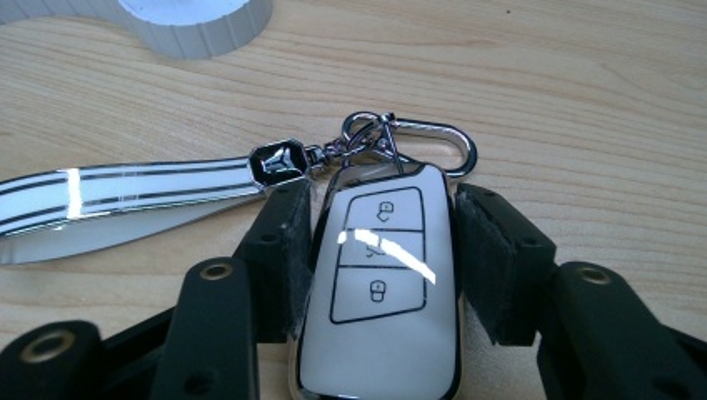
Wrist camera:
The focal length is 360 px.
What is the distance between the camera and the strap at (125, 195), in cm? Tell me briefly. The camera sees the strap at (125, 195) at a depth of 10 centimetres.
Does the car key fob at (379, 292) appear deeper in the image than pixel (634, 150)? No
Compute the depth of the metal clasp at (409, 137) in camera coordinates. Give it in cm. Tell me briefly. The metal clasp at (409, 137) lies at roughly 13 centimetres from the camera.
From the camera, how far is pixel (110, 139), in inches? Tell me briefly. The estimated depth of pixel (110, 139) from the camera is 5 inches.
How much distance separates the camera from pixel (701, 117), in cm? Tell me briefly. Relative to the camera, pixel (701, 117) sits at a depth of 14 centimetres.
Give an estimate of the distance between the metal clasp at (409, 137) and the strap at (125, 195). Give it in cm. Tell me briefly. The estimated distance from the strap at (125, 195) to the metal clasp at (409, 137) is 9 centimetres.
